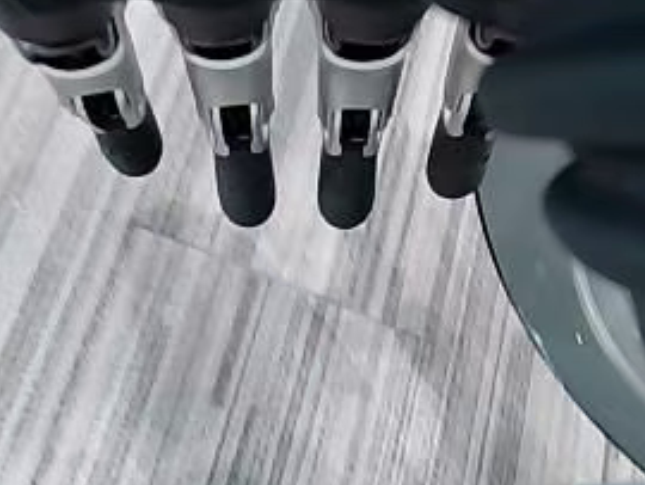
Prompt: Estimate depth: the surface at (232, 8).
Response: around 8.4 cm

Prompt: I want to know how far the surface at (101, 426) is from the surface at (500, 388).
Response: around 35.1 cm

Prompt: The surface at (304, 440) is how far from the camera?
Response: around 57.6 cm

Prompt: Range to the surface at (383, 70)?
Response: around 12.6 cm

